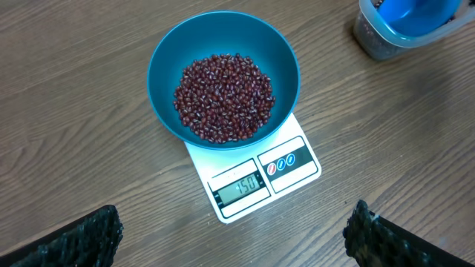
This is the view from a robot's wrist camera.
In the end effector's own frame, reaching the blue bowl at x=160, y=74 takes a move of 92 millimeters left, 10 millimeters up and 218 millimeters forward.
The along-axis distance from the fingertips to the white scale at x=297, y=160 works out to 208 millimeters.
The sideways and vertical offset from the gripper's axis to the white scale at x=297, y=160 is 81 millimeters right and 104 millimeters down.
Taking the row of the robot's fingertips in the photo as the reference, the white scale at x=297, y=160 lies above it.
